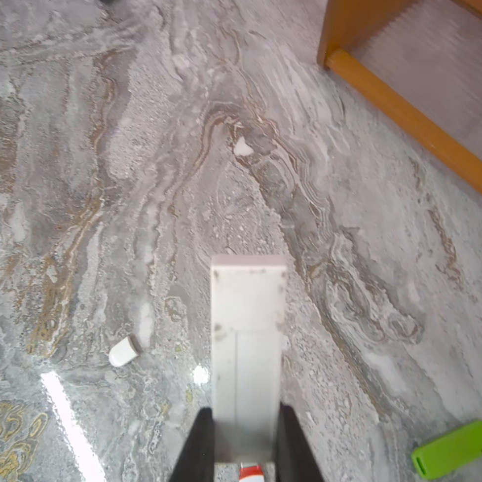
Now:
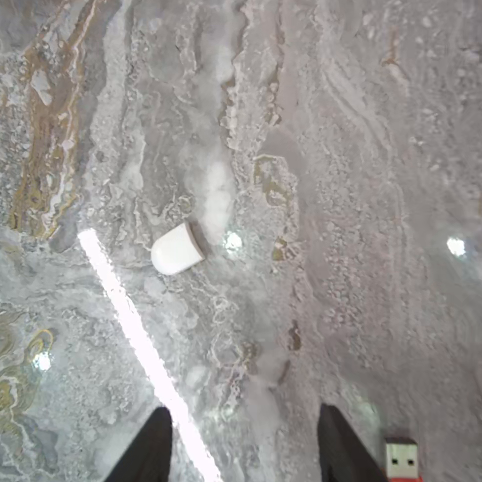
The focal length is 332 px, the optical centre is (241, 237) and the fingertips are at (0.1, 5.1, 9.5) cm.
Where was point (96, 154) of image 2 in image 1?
[80, 306]
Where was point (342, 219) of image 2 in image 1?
[209, 325]
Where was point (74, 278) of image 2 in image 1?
[63, 378]
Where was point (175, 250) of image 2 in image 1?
[121, 353]
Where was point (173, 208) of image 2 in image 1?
[121, 330]
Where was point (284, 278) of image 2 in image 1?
[182, 361]
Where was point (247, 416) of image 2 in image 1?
[164, 447]
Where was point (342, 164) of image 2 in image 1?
[207, 297]
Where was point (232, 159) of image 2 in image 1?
[153, 300]
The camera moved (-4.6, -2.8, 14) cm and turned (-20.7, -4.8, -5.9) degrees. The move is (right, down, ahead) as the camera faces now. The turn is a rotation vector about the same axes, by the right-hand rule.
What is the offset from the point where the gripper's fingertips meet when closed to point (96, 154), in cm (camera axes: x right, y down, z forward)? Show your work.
In image 1: (80, 306)
Lens distortion: small
Corrected for the turn = (80, 306) rotated by (20.7, 4.8, 5.9) degrees = (113, 170)
Disparity in x = 113 - 96 = 17 px
Pixels from centre = 113 - 241 = -128 px
Depth = (focal length × move right - pixels from centre × move ahead) / disparity = (332 × (-4.6) - (-128) × 14) / 17 = (-1527.2 - (-1792)) / 17 = 264.8 / 17 = 15.6 cm
Right of the camera ≈ -6.8 cm
Down from the camera ≈ -3.7 cm
Offset = (right, down, depth) - fingertips = (-6.8, -3.7, 15.6) - (0.1, 5.1, 9.5) = (-6.9, -8.8, 6.1) cm
Would the fingertips close on that exact spot? no
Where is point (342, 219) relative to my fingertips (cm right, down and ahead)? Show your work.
In image 1: (209, 325)
Lens distortion: small
Corrected for the turn = (209, 325) rotated by (20.7, 4.8, 5.9) degrees = (235, 201)
Disparity in x = 235 - 342 = -107 px
Pixels from centre = 235 - 241 = -6 px
Depth = (focal length × move right - pixels from centre × move ahead) / disparity = (332 × (-4.6) - (-6) × 14) / (-107) = (-1527.2 - (-84)) / (-107) = -1443.2 / (-107) = 13.5 cm
Right of the camera = (x - centre x) × depth / focal length = (342 - 241) × 13.5 / 332 = 4.1 cm
Down from the camera = (y - centre y) × depth / focal length = (219 - 237) × 13.5 / 332 = -0.7 cm
Offset = (right, down, depth) - fingertips = (4.1, -0.7, 13.5) - (0.1, 5.1, 9.5) = (4.0, -5.8, 4.0) cm
Would the fingertips close on that exact spot? no
